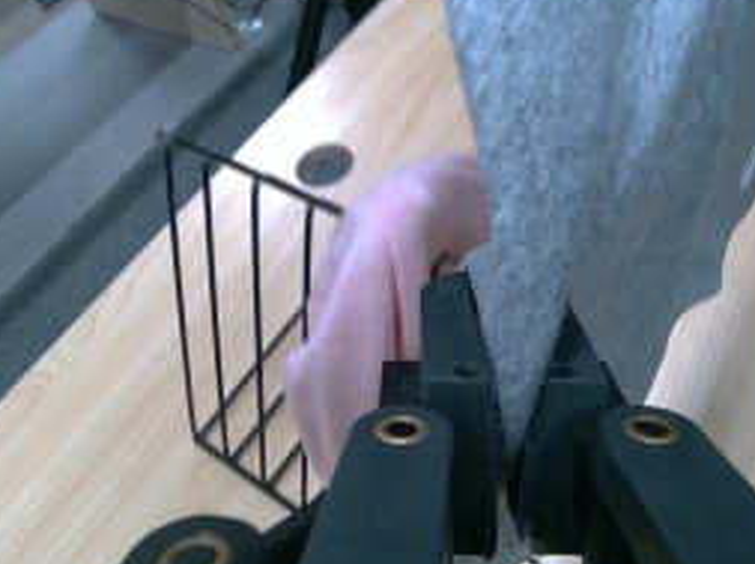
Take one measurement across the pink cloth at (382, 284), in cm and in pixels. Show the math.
True size ≈ 13.0 cm
Endpoints: (299, 430), (457, 156)
Size in pixels = √((457 − 299)² + (430 − 156)²) = 316 px
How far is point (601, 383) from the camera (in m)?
0.080
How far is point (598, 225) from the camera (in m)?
0.095
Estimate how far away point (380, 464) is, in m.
0.066
